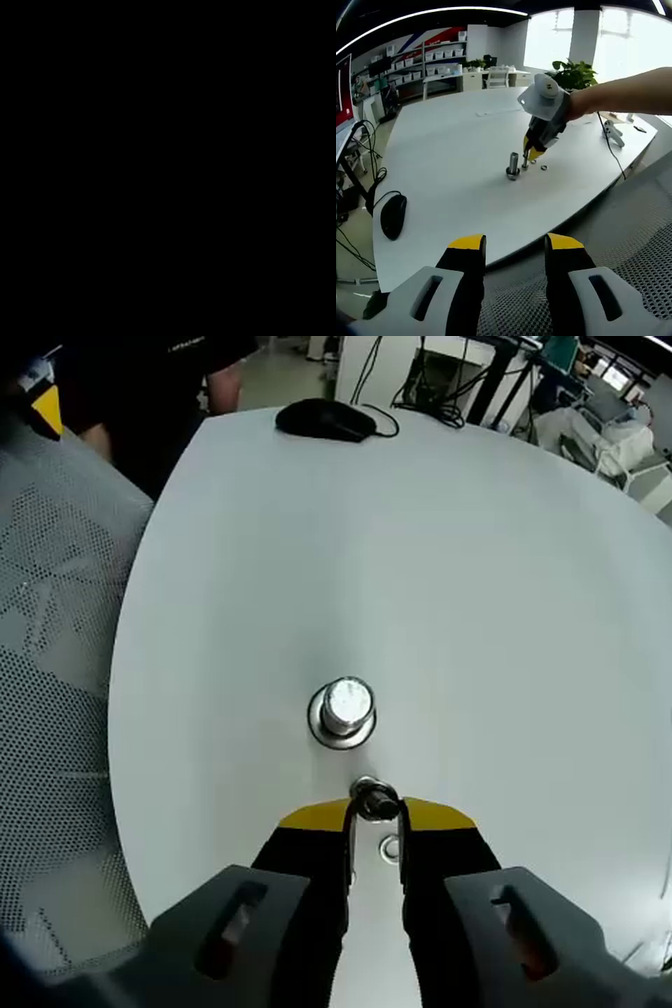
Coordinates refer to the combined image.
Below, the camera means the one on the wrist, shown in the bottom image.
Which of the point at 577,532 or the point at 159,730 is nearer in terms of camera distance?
the point at 159,730

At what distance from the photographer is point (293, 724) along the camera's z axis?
0.171 metres

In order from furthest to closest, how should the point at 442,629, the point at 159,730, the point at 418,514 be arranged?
the point at 418,514 > the point at 442,629 > the point at 159,730

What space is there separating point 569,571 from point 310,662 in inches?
10.75

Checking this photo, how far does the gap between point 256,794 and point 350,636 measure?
0.114 m

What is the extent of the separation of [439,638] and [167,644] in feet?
0.615

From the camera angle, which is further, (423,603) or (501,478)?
(501,478)

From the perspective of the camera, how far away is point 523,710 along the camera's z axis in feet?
0.587

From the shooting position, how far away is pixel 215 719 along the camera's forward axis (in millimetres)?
169

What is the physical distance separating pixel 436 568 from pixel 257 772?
0.189 metres

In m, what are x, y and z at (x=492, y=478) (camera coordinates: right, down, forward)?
(0.172, -0.224, 0.250)

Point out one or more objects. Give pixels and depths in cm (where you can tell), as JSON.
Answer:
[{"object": "thick bolt", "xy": [345, 710], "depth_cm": 10.5}, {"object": "mesh chair", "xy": [11, 644]}, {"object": "small steel washer", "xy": [389, 848], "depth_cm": 15.3}]

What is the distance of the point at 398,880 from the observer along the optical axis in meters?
0.147

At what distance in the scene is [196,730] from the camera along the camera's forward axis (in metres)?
0.167

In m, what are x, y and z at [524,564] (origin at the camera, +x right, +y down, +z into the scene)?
(0.167, -0.098, 0.215)

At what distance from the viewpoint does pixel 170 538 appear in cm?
20.6

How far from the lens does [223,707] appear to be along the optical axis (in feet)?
0.563

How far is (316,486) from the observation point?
0.225 m
